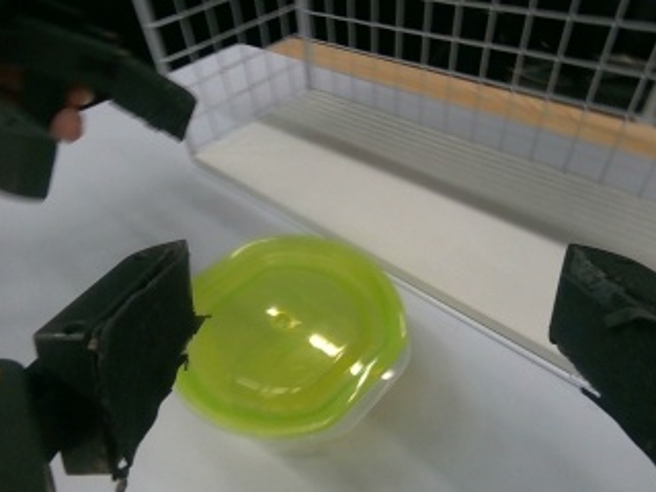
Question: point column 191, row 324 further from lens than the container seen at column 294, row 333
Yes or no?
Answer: no

